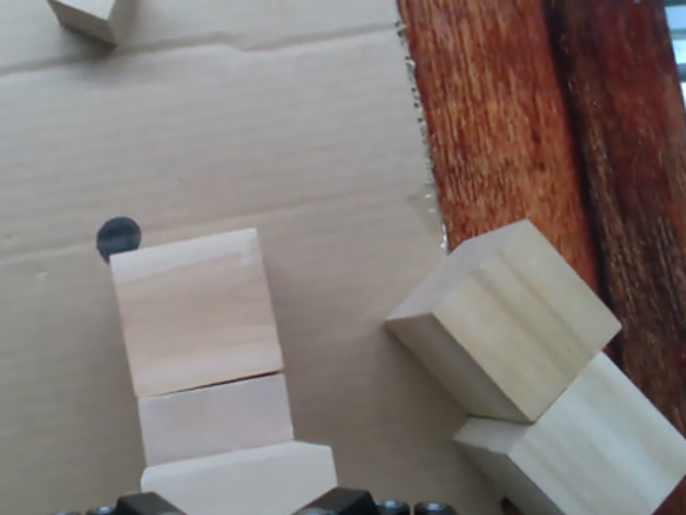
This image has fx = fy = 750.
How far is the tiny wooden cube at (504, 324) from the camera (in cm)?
33.1
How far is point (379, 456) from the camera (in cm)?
35.6
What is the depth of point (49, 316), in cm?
35.6
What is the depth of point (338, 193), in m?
0.365
